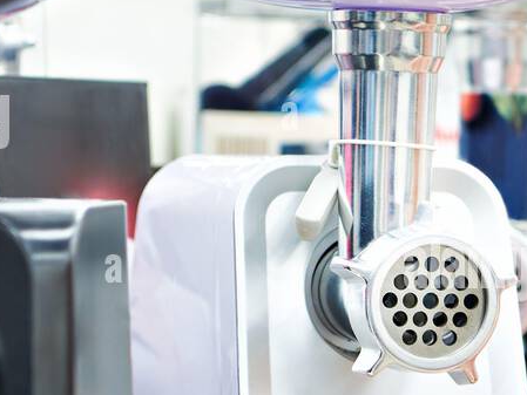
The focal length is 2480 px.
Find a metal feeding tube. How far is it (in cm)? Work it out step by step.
Position in the image: (385, 117)
Edge pixels: (355, 257), (391, 11)
Apparent size = √((391 - 355)² + (257 - 11)²) = 249 px
True size ≈ 13.4 cm
Depth = focal length × true size / apparent size = 2480 × 13.4 / 249 = 133.5 cm
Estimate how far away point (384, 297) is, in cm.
128.9
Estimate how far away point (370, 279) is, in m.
1.286
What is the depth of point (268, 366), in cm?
134.5
